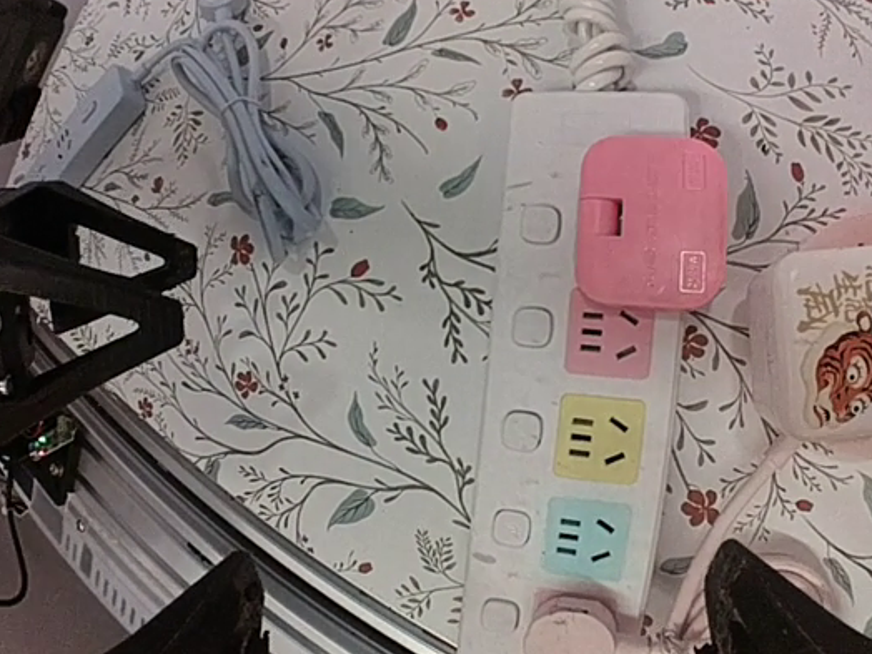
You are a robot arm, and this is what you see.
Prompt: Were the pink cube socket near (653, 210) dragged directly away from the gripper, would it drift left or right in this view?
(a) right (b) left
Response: (a)

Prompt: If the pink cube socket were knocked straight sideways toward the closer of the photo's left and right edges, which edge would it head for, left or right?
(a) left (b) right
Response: (b)

